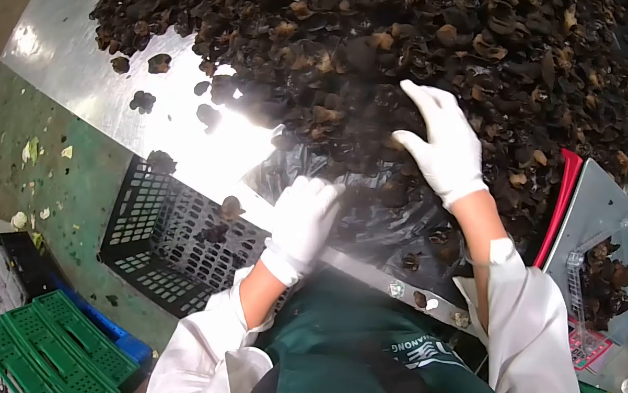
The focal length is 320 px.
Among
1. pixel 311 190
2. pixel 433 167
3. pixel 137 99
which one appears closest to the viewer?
pixel 433 167

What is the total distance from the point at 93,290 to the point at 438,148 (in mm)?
1772

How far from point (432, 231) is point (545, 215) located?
192 millimetres

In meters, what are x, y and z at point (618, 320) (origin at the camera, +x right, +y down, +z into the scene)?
(0.483, 0.191, 0.309)

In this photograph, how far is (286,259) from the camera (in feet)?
1.25

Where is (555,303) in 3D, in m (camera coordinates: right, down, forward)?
(0.260, 0.112, 0.262)

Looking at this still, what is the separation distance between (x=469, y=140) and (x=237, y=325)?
1.098ft

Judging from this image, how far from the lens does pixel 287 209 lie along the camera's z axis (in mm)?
393

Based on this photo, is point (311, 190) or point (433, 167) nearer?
point (433, 167)

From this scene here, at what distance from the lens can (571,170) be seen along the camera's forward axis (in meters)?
0.37

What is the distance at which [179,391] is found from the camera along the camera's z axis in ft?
0.83

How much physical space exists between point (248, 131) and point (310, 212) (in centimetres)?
17.7

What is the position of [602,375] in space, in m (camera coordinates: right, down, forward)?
(0.642, 0.395, 0.413)

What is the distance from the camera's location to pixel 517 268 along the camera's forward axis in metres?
0.28

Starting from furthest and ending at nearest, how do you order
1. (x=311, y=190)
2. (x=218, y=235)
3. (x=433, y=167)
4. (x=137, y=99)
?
1. (x=218, y=235)
2. (x=137, y=99)
3. (x=311, y=190)
4. (x=433, y=167)

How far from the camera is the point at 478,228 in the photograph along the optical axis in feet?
0.96

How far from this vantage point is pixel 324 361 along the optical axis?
23.4 centimetres

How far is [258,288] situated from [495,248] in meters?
0.27

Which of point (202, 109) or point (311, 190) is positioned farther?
point (202, 109)

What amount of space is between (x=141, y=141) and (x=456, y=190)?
0.49 meters

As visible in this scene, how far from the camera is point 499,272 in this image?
0.912 feet

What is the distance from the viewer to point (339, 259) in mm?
458
